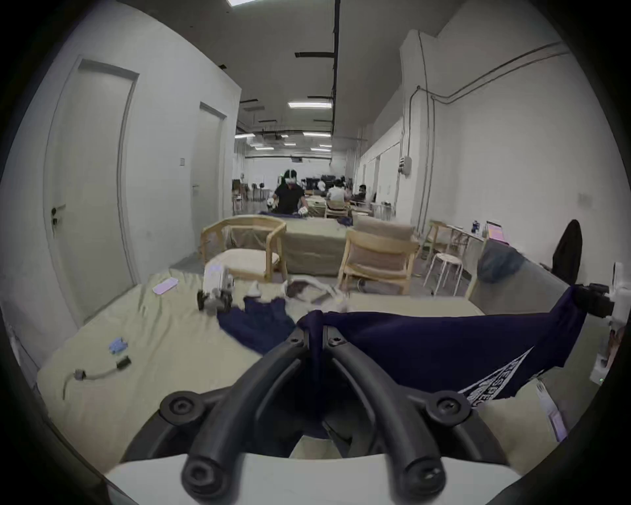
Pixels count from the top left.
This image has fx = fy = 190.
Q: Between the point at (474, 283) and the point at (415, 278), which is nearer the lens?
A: the point at (474, 283)
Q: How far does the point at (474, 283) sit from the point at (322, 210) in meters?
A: 4.16 meters
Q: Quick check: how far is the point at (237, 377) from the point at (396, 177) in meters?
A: 4.72 meters
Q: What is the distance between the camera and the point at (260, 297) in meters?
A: 0.82 meters
